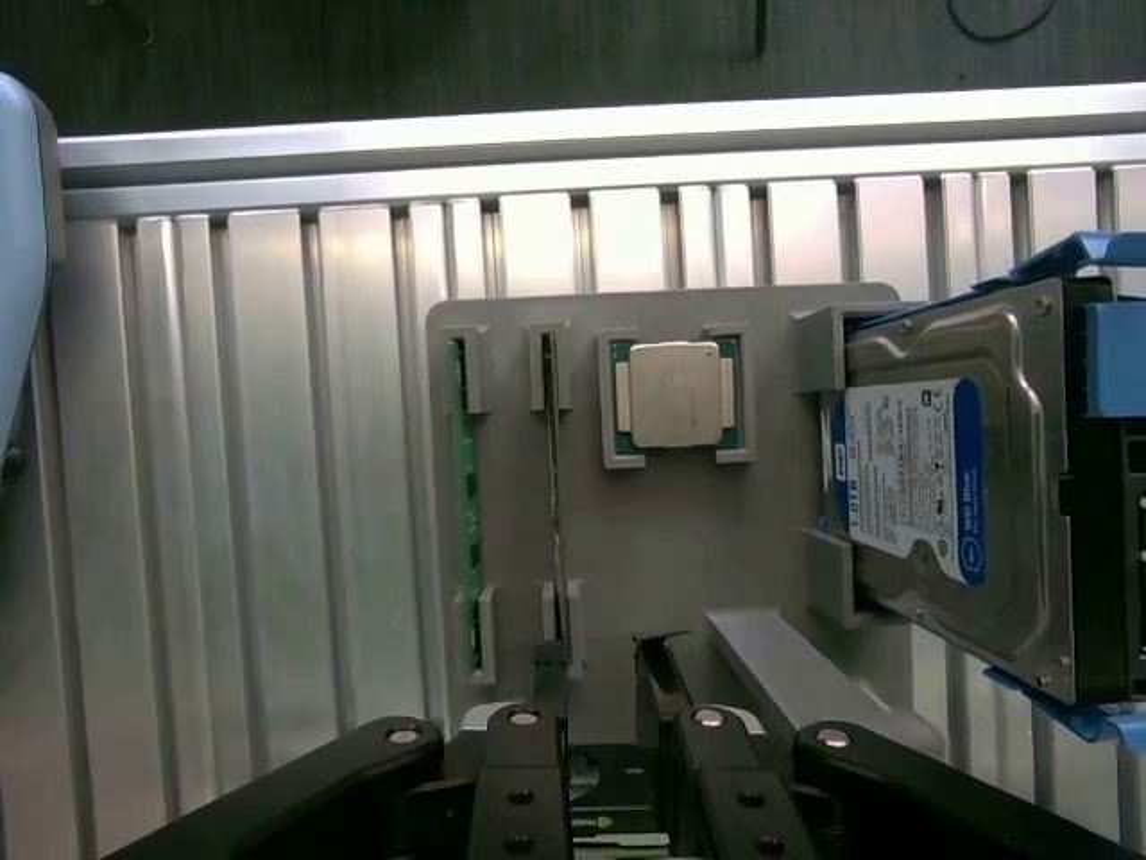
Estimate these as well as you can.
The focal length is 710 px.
> I'd like to know the width of the square silver processor near (x=674, y=377).
0.037 meters
